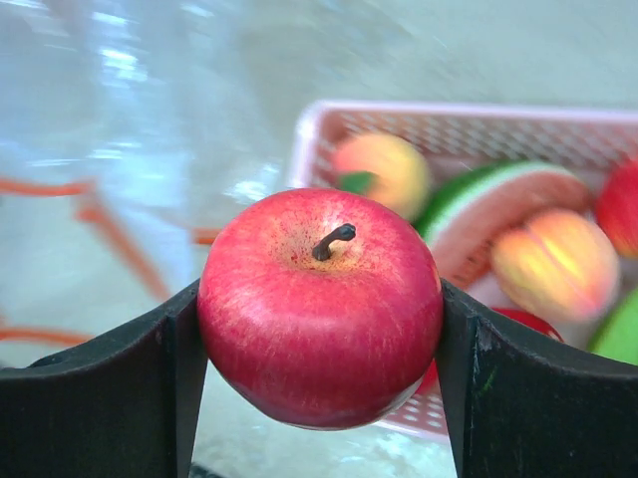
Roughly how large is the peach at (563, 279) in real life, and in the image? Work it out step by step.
Actual size ~ 7.0 cm
Edge pixels: (529, 220), (588, 321)
Size in pixels = sqrt((588 - 529)**2 + (321 - 220)**2) = 117 px
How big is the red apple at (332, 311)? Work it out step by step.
Actual size ~ 7.3 cm
Edge pixels: (201, 279), (439, 338)
Size in pixels = sqrt((439 - 201)**2 + (338 - 279)**2) = 245 px
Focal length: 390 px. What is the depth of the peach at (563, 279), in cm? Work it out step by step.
Depth = focal length * actual size / size in pixels = 390 * 7.0 / 117 = 23.3 cm
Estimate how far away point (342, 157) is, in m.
0.280
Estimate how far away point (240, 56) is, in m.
0.395
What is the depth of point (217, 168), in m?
0.388
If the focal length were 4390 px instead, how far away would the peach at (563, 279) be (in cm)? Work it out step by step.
Depth = focal length * actual size / size in pixels = 4390 * 7.0 / 117 = 262.6 cm
